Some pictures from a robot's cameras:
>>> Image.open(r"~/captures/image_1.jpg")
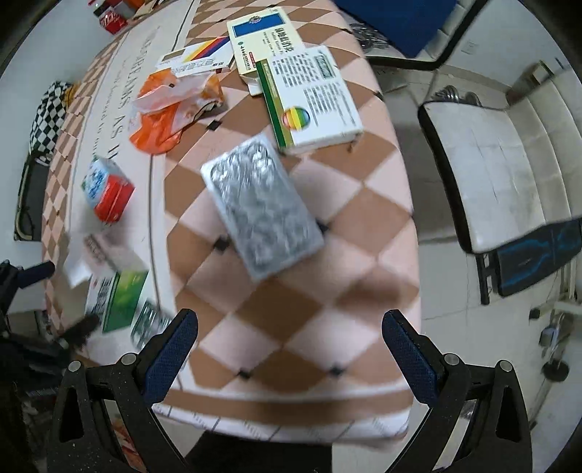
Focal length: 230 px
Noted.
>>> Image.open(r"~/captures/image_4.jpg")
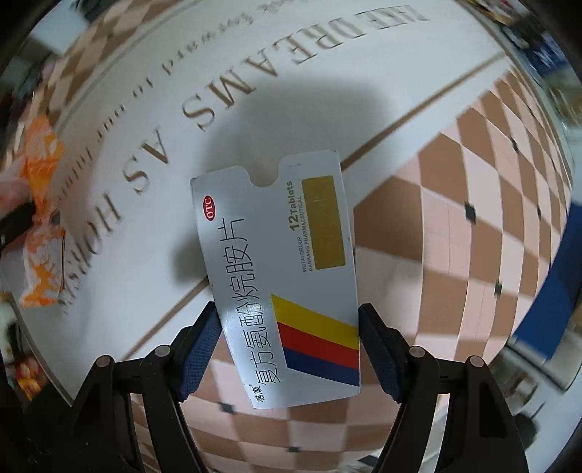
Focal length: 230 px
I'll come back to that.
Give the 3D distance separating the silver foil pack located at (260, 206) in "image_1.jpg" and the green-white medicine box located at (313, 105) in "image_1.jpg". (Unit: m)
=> 0.094 m
